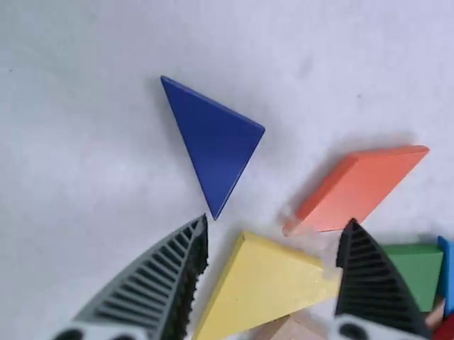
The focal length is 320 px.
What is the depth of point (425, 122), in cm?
14.5
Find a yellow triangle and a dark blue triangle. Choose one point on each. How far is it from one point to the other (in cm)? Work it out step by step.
Yellow triangle: pixel (269, 282), depth ~ 15.4 cm
Dark blue triangle: pixel (212, 141), depth ~ 13.5 cm
Difference across the image ~ 7.2 cm
Depth difference = 15.4 - 13.5 = 1.9 cm
Distance = sqrt(difference across the image**2 + depth difference**2) = sqrt(7.2**2 + 1.9**2) = 7.4 cm
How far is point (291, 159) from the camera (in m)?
0.146
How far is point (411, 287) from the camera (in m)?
0.160
